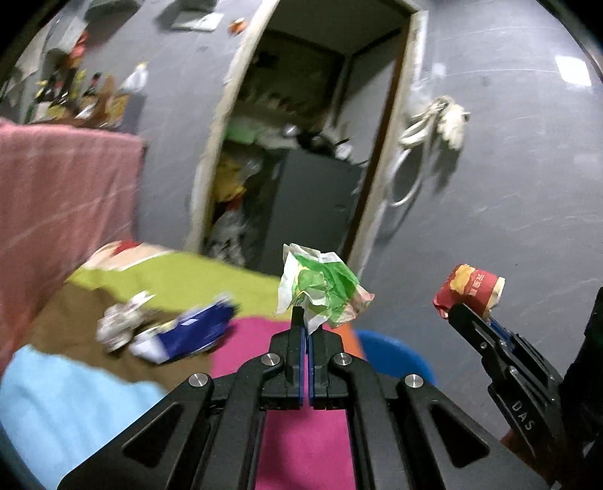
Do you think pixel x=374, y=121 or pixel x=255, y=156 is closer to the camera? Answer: pixel x=374, y=121
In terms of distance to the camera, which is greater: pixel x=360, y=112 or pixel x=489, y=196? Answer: pixel x=360, y=112
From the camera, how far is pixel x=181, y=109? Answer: 57 cm
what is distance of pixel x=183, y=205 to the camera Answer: 71 cm
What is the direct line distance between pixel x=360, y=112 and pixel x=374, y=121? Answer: 25 cm
